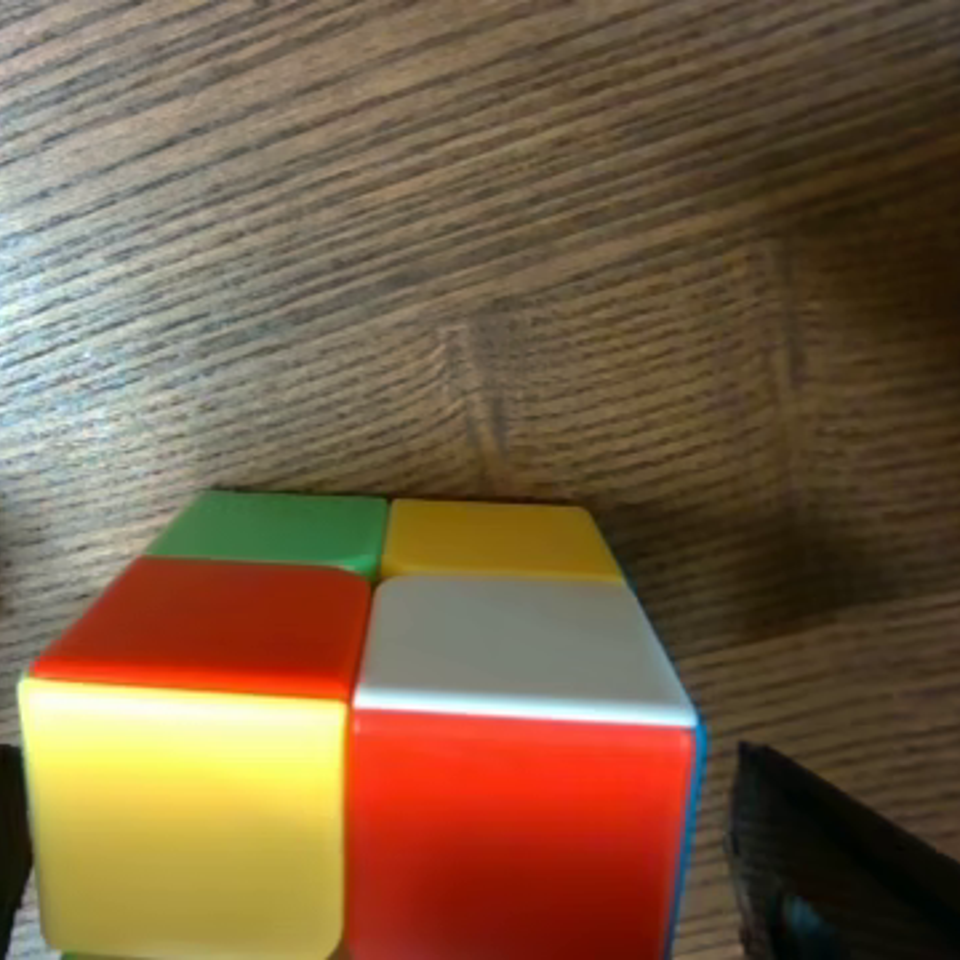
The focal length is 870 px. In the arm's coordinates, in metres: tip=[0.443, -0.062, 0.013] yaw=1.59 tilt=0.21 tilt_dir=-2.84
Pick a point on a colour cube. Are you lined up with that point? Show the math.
Colour cube: at (361, 724)
Spot straight below the gripper: (385, 686)
Offset right in the image: about 0.001 m
Offset up in the image: about 0.024 m (measured parallel to the ground, though from here the point appears below the landing spot)
Image right, in the arm's axes = (cos(yaw), sin(yaw)) = (cos(1.59), sin(1.59)) = (-0.019, 1.000)
Image up, in the arm's axes = (-sin(yaw), cos(yaw)) = (-1.000, -0.019)
Move = offset right * image right + offset up * image up = 0.001 * (-0.019, 1.000) + 0.024 * (-1.000, -0.019) = (-0.024, 0.001) m
New position = tip + move = (0.443, -0.062) + (-0.024, 0.001) = (0.419, -0.061) m
Distance to move = sqrt((-0.024)^2 + 0.001^2) = 0.024 m
Lined up (within 0.02 m)? 0.024 >= 0.02, so no
